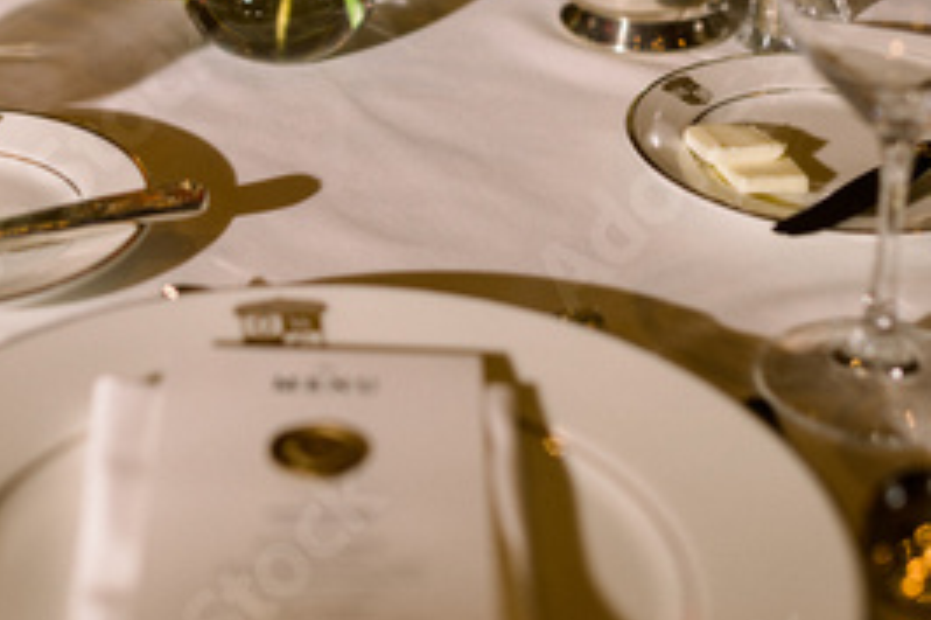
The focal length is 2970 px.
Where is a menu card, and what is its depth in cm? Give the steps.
Location: (323, 516)
Endpoints: (145, 527), (488, 506)
Size in pixels = √((488 - 145)² + (527 - 506)²) = 344 px
Real size ≈ 9.6 cm
Depth = focal length × real size / size in pixels = 2970 × 9.6 / 344 = 82.9 cm
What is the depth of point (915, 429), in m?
0.910
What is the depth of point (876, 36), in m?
0.909
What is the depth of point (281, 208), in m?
1.024
